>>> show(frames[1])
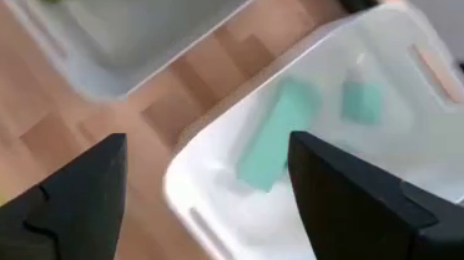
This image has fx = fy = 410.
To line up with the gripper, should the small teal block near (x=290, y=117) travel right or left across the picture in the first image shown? left
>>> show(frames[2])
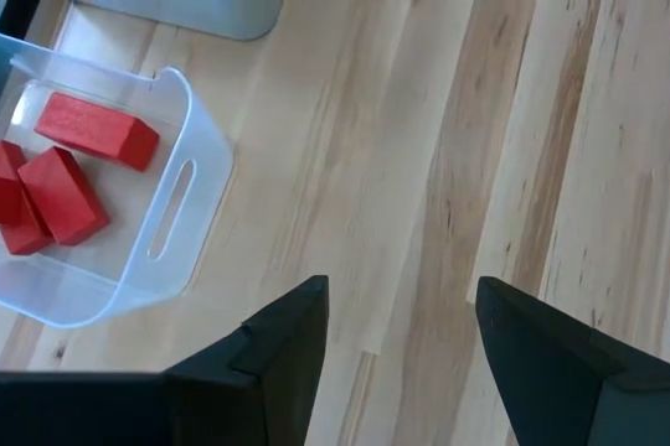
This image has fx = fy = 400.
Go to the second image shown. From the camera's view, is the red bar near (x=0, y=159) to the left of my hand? yes
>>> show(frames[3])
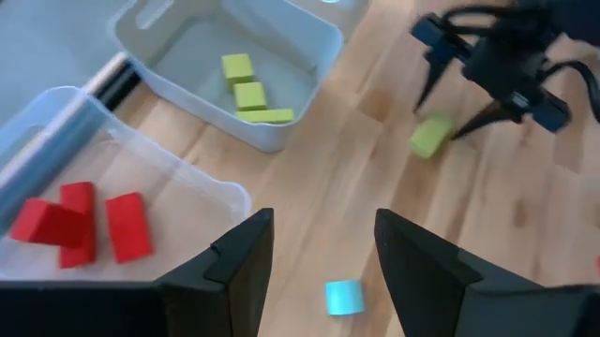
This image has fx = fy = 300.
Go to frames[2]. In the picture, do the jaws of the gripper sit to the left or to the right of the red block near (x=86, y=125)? right
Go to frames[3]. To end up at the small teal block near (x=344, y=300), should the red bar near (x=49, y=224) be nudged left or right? right
